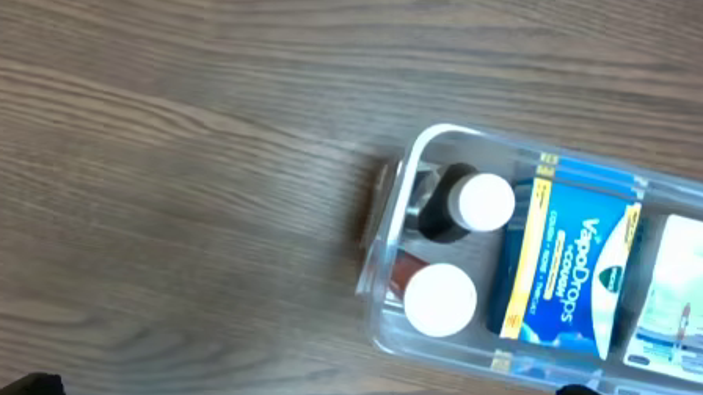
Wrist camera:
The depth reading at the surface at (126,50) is 35 centimeters.
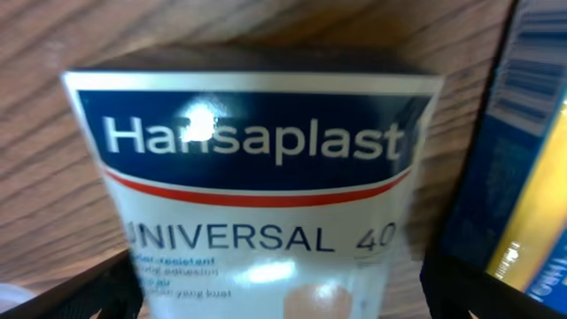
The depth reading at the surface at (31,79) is 10 centimeters.
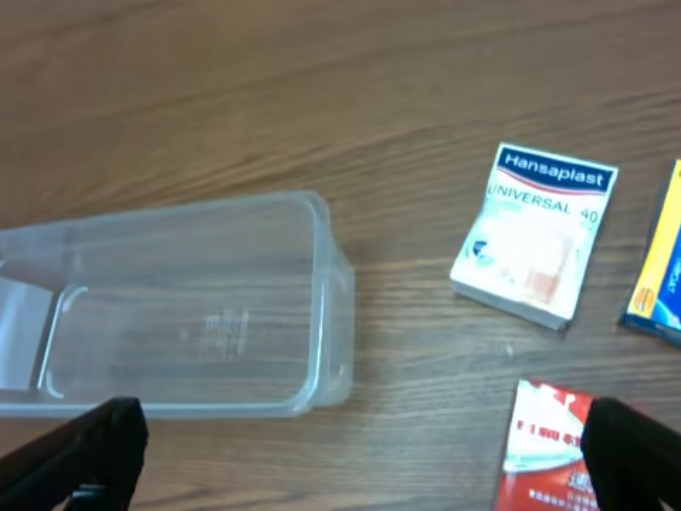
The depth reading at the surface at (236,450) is 35 centimeters.
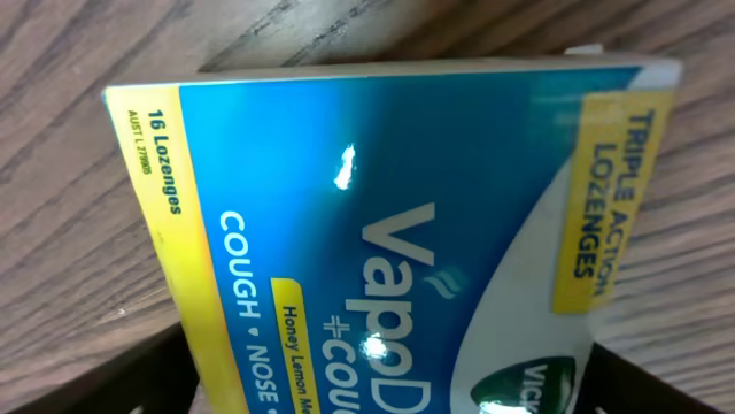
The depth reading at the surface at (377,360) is 7 centimeters.
